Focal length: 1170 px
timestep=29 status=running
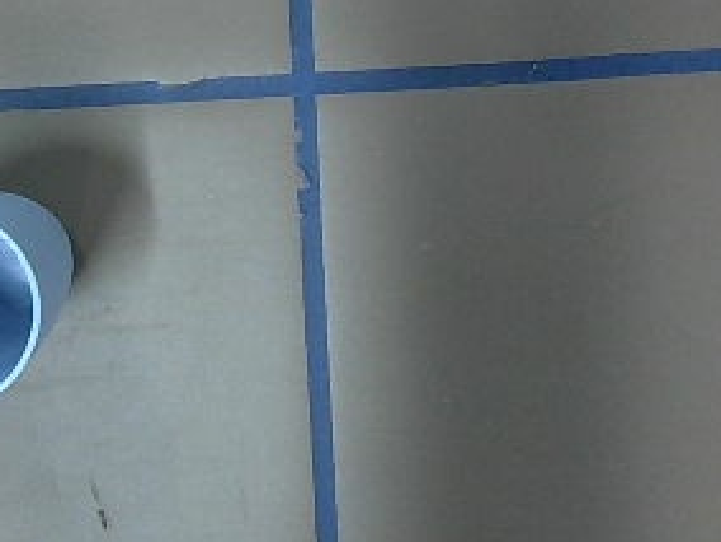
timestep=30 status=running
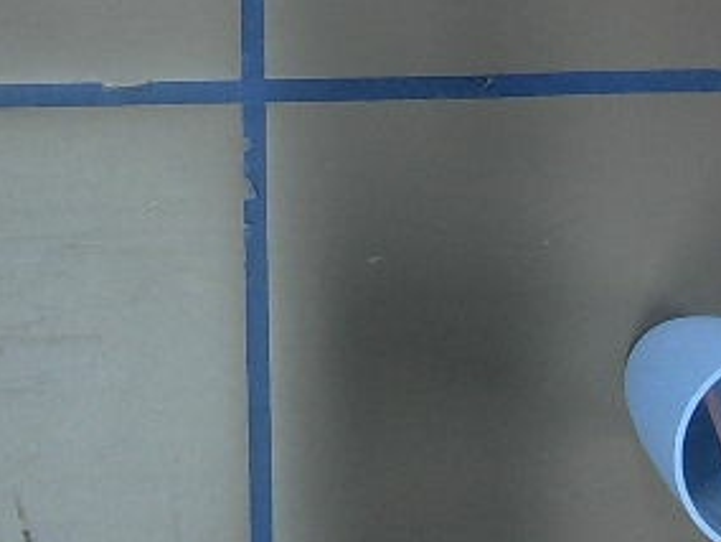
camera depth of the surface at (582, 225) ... 52 cm
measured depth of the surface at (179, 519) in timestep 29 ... 55 cm
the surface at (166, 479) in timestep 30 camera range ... 53 cm
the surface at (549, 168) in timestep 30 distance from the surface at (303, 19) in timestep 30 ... 13 cm
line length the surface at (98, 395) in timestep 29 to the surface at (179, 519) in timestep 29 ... 7 cm
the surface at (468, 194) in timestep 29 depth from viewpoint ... 52 cm
